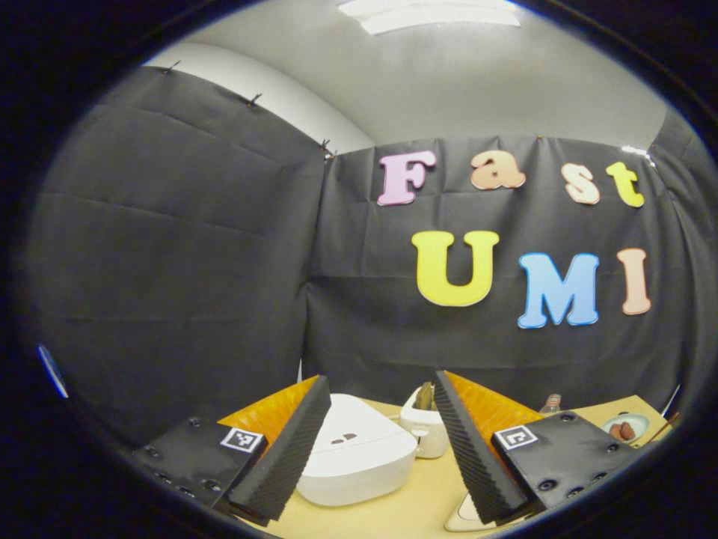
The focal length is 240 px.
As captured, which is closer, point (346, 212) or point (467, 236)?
point (467, 236)

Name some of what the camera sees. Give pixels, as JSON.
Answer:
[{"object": "white rounded rice cooker", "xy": [357, 456]}]

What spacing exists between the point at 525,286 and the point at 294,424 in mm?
822

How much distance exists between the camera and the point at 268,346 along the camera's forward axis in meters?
0.83

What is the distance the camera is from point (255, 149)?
0.77 m

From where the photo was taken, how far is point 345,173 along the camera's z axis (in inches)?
41.91

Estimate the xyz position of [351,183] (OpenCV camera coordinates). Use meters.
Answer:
(-0.042, -0.449, 1.041)

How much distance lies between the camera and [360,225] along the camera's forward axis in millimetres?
982

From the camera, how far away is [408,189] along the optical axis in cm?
91.2

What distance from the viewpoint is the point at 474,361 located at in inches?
27.26

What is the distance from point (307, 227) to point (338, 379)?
75.3cm

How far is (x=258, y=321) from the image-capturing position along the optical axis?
804mm

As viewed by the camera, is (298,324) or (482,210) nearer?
(482,210)

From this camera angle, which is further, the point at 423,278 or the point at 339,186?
the point at 339,186

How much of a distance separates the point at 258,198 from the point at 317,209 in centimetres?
31.9

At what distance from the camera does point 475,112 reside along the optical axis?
1.74 meters

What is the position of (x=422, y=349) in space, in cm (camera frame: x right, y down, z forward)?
(21.9, 32.3, 77.8)

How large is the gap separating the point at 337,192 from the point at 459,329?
83.4cm
